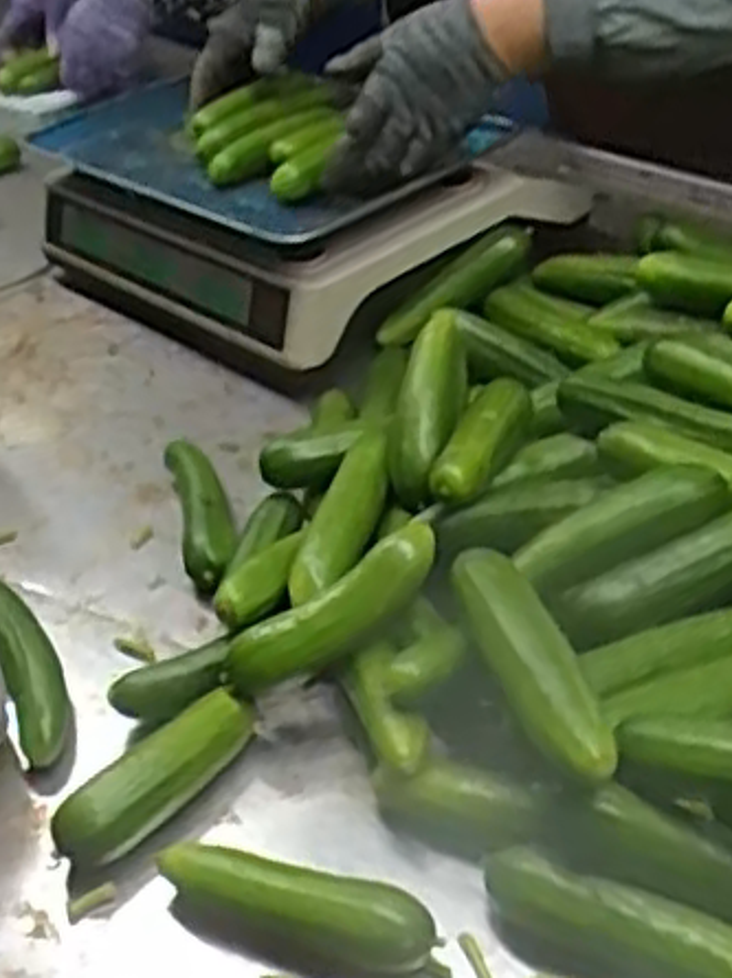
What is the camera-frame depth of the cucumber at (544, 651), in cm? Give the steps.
Opposite edges: (471, 549), (598, 783)
Real size across the line of sight ≈ 11.1 cm
Size in pixels = sqrt((598 - 471)^2 + (783 - 549)^2) = 266 px
Focal length ≈ 1250 px
Depth = focal length * real size / size in pixels = 1250 * 11.1 / 266 = 52.2 cm
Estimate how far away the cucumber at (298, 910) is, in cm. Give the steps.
Opposite edges: (159, 872), (437, 935)
Real size across the line of sight ≈ 11.6 cm
Size in pixels = sqrt((437 - 159)^2 + (935 - 872)^2) = 285 px
Depth = focal length * real size / size in pixels = 1250 * 11.6 / 285 = 50.9 cm
